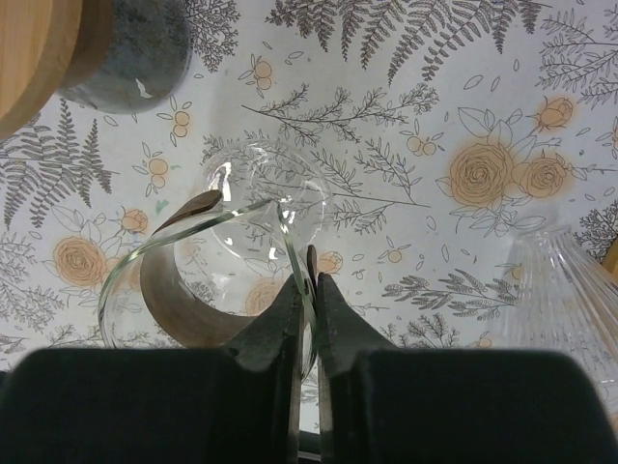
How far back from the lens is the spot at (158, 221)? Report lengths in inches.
The camera is 10.5 inches from the spot at (158, 221).
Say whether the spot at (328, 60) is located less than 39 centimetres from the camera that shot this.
Yep
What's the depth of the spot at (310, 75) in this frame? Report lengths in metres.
Maybe 0.233 metres.
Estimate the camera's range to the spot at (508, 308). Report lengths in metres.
It's about 0.274 metres away.
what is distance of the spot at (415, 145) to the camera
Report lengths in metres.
The depth is 0.243 metres.
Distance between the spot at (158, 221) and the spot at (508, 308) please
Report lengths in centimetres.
Just about 25.9 centimetres.
